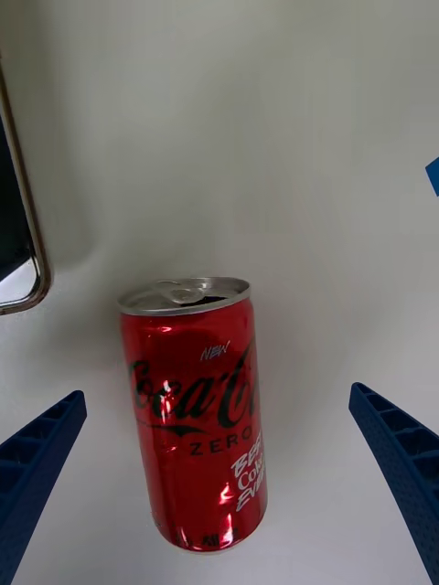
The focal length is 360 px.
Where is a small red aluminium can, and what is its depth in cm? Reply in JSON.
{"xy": [192, 364], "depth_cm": 12.3}
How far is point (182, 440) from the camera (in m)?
0.129
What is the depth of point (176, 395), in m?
0.125
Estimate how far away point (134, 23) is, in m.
0.143
